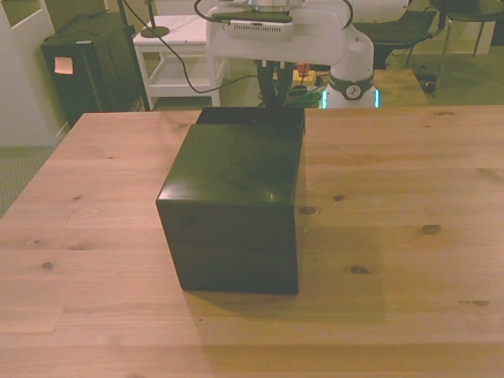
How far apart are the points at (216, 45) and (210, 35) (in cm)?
1.7
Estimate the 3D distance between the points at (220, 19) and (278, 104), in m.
0.146
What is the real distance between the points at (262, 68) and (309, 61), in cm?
7.4
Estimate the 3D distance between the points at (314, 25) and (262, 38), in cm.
7.6
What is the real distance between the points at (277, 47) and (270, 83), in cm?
5.8
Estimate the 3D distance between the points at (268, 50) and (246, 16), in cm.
5.4
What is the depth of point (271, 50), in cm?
62.7
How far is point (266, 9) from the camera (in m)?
0.592
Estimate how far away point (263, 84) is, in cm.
66.2
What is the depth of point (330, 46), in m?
0.600
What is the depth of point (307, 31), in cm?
60.3
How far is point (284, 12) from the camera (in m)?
0.594
